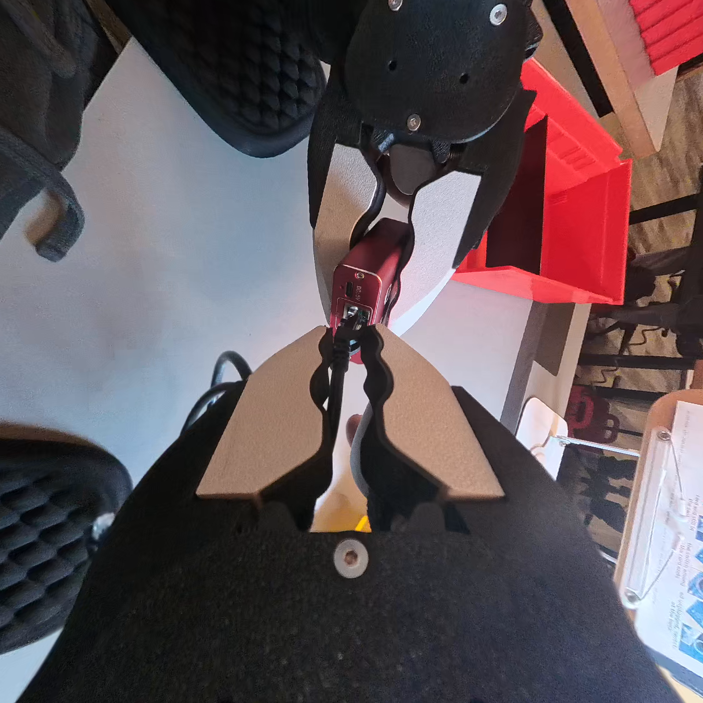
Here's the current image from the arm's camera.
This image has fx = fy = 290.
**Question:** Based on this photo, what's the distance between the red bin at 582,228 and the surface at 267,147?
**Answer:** 19.3 in

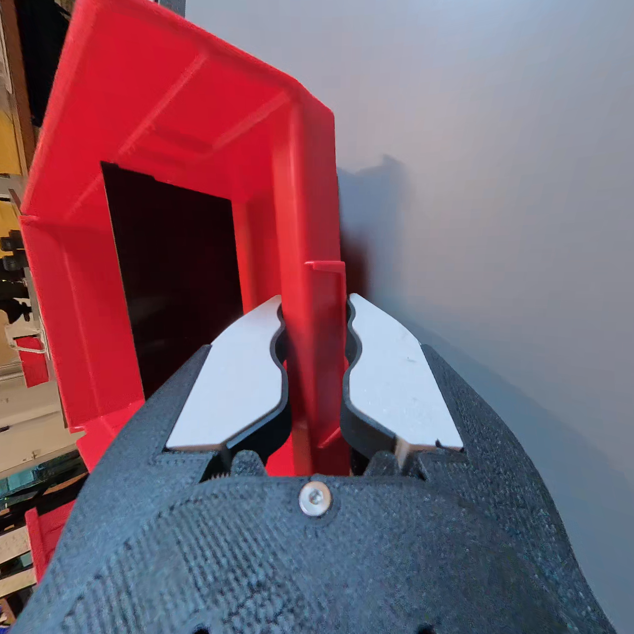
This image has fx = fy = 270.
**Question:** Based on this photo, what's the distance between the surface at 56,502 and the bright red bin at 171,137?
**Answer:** 139.4 in

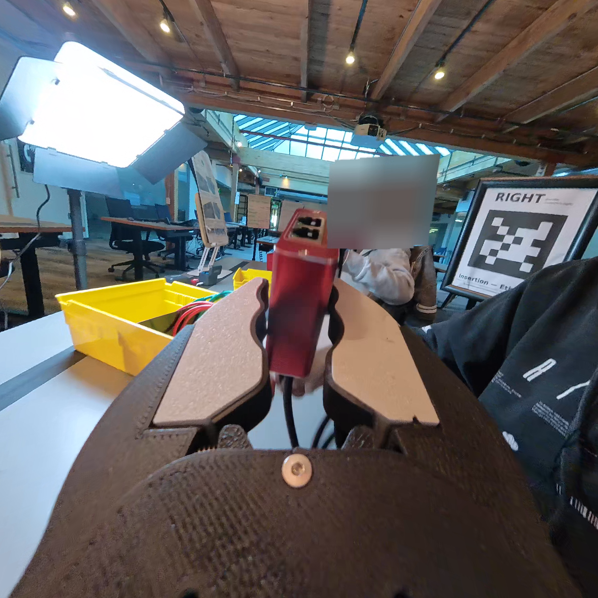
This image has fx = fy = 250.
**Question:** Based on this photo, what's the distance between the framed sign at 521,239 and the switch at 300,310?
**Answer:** 29.1 in

